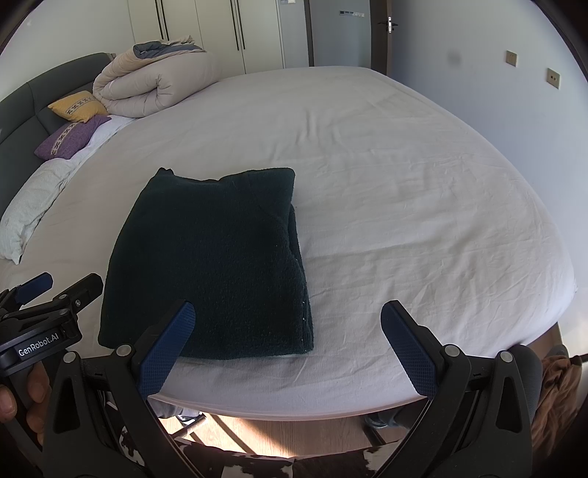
Does the white bed sheet at pixel (404, 206) or the dark green knitted garment at pixel (217, 264) sit farther from the camera? Answer in JSON.
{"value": "white bed sheet"}
Does pixel (203, 279) or the rolled beige duvet at pixel (154, 84) sit farther from the camera? Answer in JSON.
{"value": "rolled beige duvet at pixel (154, 84)"}
Does pixel (147, 92) or pixel (484, 284) sit farther from the camera? Answer in JSON.
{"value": "pixel (147, 92)"}
Does pixel (355, 193) or pixel (295, 160) sit farther from the camera? Answer in JSON.
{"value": "pixel (295, 160)"}
From where this photo was taken, how far away is pixel (347, 174) (mm)? Answer in JSON.
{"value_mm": 395}
